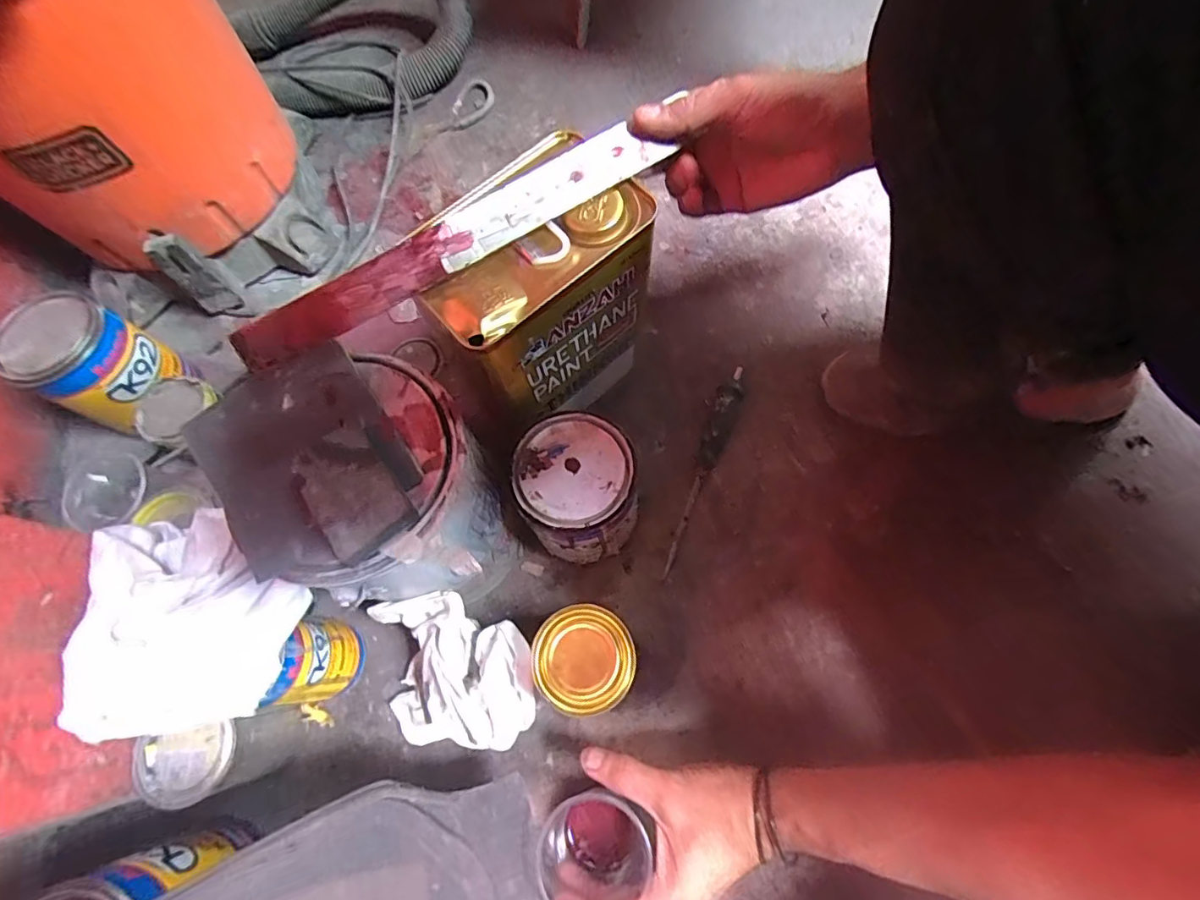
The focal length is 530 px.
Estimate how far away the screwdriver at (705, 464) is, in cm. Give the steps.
Opposite edges: (728, 377), (669, 576)
Actual size across the view ≈ 21.3 cm
Size in pixels = √((728 − 669)² + (576 − 377)²) = 208 px
Distance from the camera = focal length × actual size / size in pixels = 530 × 21.3 / 208 = 54.3 cm
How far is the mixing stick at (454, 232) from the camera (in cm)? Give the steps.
Opposite edges: (239, 358), (640, 140)
Actual size across the view ≈ 29.0 cm
Size in pixels = √((640 − 239)² + (358 − 140)²) = 456 px
Distance from the camera = focal length × actual size / size in pixels = 530 × 29.0 / 456 = 33.7 cm
